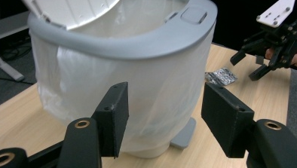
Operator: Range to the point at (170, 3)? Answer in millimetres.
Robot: Roughly 250 millimetres from the viewpoint.
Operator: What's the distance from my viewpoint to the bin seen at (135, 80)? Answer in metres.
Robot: It's 0.147 metres away.
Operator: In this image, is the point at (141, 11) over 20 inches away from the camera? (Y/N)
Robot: N
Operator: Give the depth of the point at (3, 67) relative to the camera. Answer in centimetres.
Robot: Around 147.1 centimetres.
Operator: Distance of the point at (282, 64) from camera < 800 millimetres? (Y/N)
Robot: Y
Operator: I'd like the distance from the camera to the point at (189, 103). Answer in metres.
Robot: 0.214 metres from the camera.
